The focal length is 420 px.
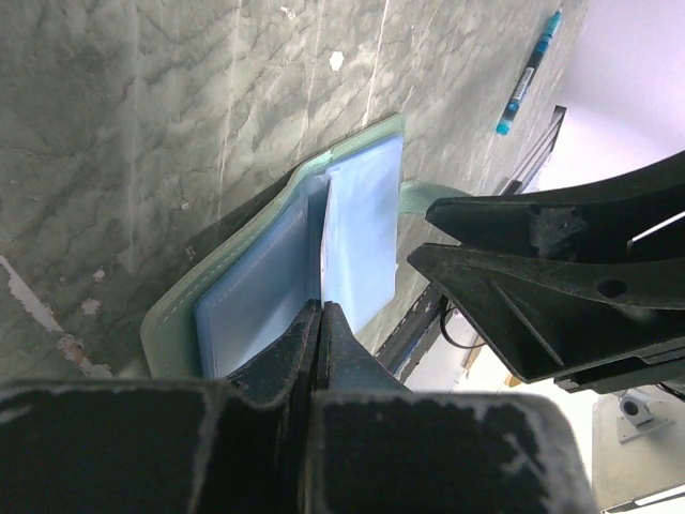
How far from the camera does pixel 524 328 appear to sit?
18.9 cm

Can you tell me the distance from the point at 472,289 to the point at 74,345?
15.0 cm

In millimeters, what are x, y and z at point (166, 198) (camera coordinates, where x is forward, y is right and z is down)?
(112, -47, -16)

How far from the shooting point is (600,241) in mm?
191

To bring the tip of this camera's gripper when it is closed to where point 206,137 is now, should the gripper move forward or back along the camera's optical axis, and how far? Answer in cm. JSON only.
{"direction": "back", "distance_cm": 3.4}

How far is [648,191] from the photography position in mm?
170

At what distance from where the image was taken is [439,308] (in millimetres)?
426

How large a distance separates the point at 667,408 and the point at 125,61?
0.971 m

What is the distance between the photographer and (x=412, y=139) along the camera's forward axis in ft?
0.741

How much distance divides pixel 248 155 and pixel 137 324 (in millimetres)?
61

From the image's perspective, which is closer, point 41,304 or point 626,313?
point 41,304

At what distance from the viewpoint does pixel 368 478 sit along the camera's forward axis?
1.17 inches

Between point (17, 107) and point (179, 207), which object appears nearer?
point (17, 107)

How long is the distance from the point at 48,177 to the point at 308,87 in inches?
3.34

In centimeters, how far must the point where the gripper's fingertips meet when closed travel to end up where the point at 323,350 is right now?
5.3

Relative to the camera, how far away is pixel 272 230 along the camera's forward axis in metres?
0.149

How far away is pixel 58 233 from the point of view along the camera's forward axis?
0.304 ft

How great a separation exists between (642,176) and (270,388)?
18.5 centimetres

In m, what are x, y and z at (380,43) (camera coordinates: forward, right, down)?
(0.166, 0.016, -0.086)

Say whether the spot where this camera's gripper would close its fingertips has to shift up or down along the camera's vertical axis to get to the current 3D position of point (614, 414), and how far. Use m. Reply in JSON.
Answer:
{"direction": "down", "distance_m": 0.301}

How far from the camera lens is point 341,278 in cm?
20.3

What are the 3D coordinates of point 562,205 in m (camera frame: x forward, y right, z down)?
(0.185, 0.098, -0.024)

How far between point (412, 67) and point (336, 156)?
0.213 ft

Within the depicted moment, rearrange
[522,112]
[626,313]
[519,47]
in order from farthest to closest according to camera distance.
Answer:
[522,112] > [519,47] > [626,313]

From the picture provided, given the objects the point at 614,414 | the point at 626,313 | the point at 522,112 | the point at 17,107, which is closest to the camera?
the point at 17,107

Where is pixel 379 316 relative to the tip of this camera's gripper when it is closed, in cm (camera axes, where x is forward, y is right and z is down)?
(14.5, 2.5, 2.1)
